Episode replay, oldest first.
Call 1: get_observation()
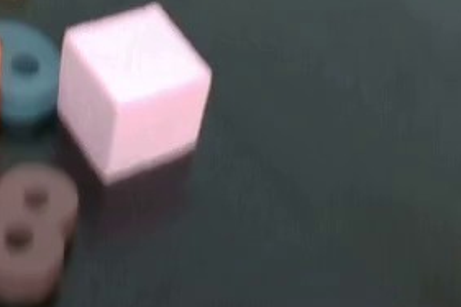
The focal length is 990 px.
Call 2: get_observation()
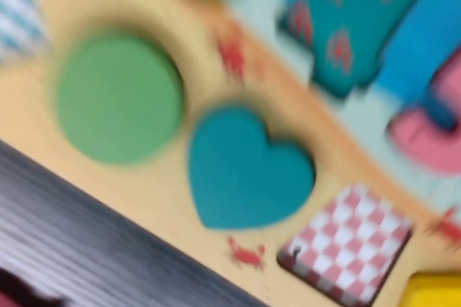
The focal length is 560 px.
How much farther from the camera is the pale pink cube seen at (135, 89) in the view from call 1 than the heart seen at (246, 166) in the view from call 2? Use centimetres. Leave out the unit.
13.7
